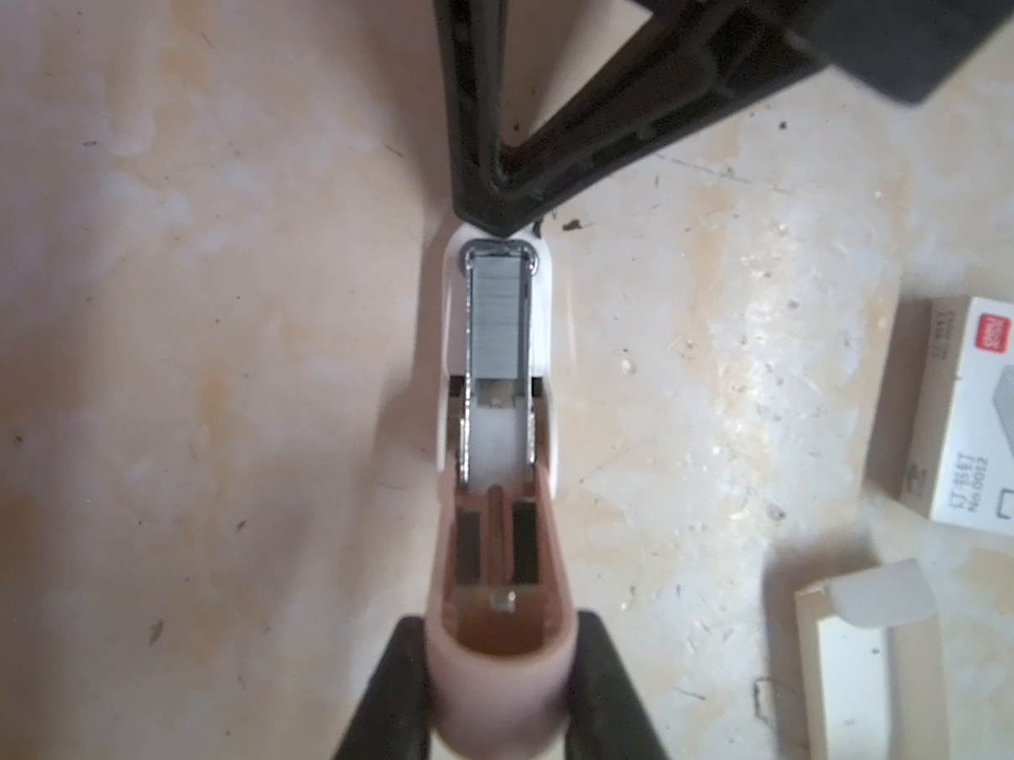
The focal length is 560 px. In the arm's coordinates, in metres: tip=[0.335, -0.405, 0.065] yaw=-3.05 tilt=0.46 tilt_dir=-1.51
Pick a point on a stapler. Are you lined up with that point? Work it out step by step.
Stapler: at (495, 458)
Spot straight below the gripper: (493, 654)
Offset right in the image ≈ 0.001 m
Offset up in the image ≈ 0.023 m
Image right, in the arm's axes = (cos(yaw), sin(yaw)) = (cos(-3.05), sin(-3.05)) = (-0.996, -0.091)
Image up, in the arm's axes = (-sin(yaw), cos(yaw)) = (0.091, -0.996)
Move = offset right × image right + offset up × image up = 0.001 × (-0.996, -0.091) + 0.023 × (0.091, -0.996) = (0.001, -0.023) m
Target = tip + move = (0.335, -0.405) + (0.001, -0.023) = (0.336, -0.428) m
Distance to move = √(0.001² + (-0.023)²) = 0.023 m
Lined up (within 0.02 m)? 0.023 ≥ 0.02, so no
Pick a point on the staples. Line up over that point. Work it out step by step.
Staples: at (501, 307)
Spot straight below the gripper: (493, 654)
Offset right in the image ≈ 0.003 m
Offset up in the image ≈ 0.055 m
Image right, in the arm's axes = (cos(yaw), sin(yaw)) = (cos(-3.05), sin(-3.05)) = (-0.996, -0.091)
Image up, in the arm's axes = (-sin(yaw), cos(yaw)) = (0.091, -0.996)
Move = offset right × image right + offset up × image up = 0.003 × (-0.996, -0.091) + 0.055 × (0.091, -0.996) = (0.002, -0.055) m
Target = tip + move = (0.335, -0.405) + (0.002, -0.055) = (0.337, -0.460) m
Distance to move = √(0.002² + (-0.055)²) = 0.055 m
Lined up before the move (within 0.02 m)? 0.055 ≥ 0.02, so no
